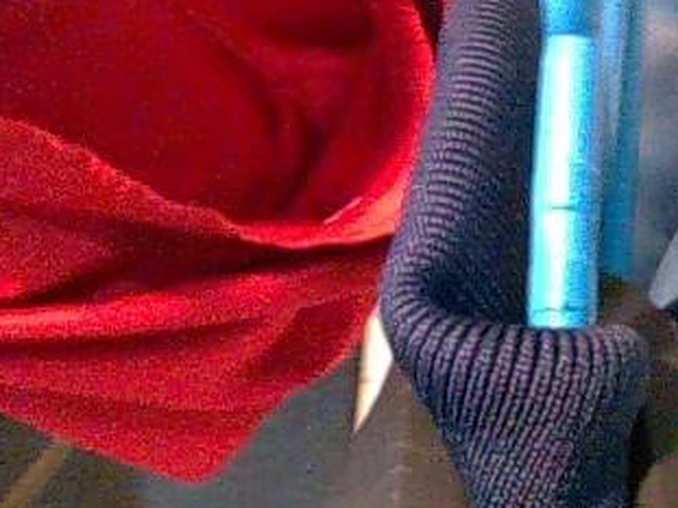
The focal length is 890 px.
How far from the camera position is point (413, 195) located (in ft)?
0.263

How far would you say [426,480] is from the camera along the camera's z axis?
0.069 m

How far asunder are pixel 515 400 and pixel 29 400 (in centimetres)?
39.9

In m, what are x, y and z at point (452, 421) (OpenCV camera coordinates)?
(0.009, 0.013, 0.068)

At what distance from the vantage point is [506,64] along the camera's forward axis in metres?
0.086

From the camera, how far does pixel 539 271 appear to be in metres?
0.076

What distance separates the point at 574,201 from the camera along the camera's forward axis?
0.079 metres

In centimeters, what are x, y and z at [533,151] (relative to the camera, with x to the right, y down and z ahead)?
(1.8, -1.0, 8.3)

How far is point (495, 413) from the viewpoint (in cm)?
6.6

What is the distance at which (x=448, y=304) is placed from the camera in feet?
0.236

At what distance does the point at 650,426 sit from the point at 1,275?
32.9 cm

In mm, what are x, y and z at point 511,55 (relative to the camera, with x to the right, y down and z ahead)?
(17, -20, 87)

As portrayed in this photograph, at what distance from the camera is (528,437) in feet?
0.213

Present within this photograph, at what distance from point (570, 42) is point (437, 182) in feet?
0.075

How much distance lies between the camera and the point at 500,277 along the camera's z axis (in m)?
0.076
